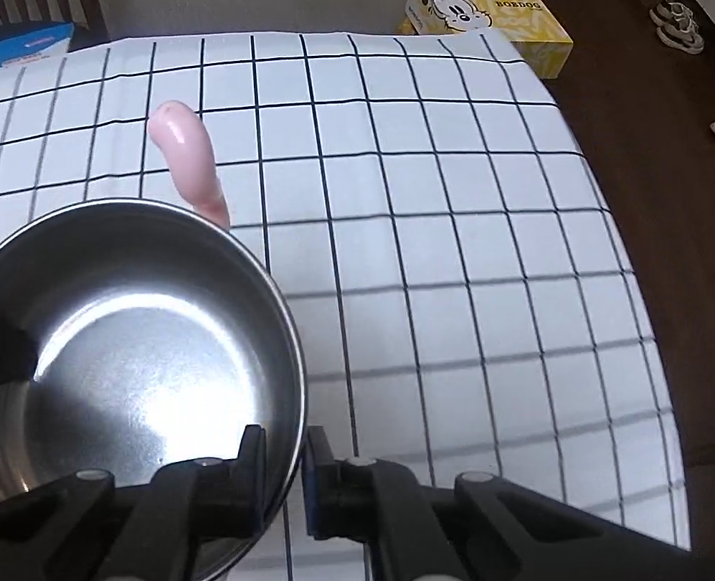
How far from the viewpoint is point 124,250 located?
15.8cm

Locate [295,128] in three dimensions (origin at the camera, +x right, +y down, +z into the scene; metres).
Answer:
(-0.039, -0.107, 0.342)

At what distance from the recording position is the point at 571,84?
4.773 feet

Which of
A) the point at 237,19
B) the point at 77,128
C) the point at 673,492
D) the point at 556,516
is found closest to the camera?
the point at 556,516

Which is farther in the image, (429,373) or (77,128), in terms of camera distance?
(77,128)

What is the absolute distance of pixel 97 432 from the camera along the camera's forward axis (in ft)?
0.514

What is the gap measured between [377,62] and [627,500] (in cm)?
34.1

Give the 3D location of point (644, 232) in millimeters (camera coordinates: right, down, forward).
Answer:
(762, -157, 1262)

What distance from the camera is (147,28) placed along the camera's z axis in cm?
99.6

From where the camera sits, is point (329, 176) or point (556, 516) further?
point (329, 176)

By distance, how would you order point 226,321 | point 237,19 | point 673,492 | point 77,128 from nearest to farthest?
point 226,321
point 673,492
point 77,128
point 237,19

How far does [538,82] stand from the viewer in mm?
390

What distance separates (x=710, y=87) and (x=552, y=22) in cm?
116.2

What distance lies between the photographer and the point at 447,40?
409mm

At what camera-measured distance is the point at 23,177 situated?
0.308 meters

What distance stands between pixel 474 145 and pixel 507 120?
4.0cm

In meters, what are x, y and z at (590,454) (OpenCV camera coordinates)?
(0.137, 0.092, 0.278)

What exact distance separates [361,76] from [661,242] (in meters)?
1.203

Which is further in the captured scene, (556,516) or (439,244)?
(439,244)

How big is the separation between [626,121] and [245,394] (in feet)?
5.342

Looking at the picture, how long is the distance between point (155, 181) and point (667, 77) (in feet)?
6.240

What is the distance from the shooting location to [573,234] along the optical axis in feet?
1.099

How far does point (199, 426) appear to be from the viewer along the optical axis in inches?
6.33
